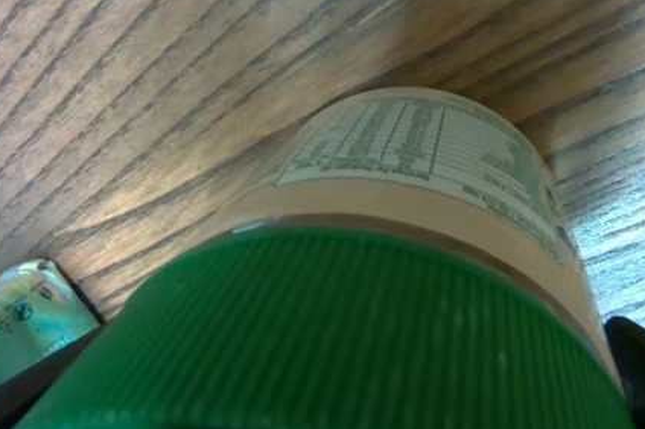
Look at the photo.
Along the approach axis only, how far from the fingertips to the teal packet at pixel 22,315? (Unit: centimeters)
2.9 centimeters
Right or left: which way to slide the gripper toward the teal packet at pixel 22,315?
left
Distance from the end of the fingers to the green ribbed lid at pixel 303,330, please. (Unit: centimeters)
4.8 centimeters
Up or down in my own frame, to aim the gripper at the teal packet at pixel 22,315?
down
